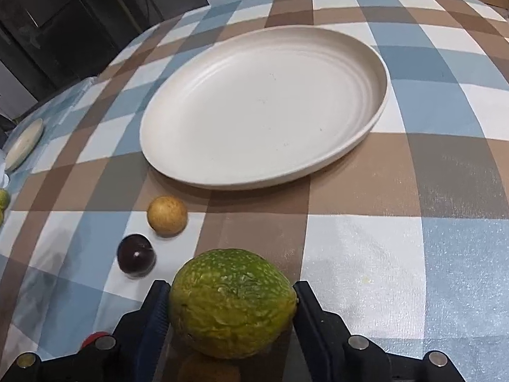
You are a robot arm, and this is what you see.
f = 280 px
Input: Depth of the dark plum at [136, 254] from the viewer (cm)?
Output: 17.2 centimetres
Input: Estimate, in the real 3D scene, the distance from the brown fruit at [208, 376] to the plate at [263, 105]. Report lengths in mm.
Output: 201 millimetres
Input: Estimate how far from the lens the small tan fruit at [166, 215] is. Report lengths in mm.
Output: 176 millimetres
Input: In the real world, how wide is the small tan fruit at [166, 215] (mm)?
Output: 27 millimetres
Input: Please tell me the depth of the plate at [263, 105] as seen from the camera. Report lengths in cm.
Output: 21.9 centimetres
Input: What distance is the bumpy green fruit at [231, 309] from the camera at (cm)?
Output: 10.0 centimetres
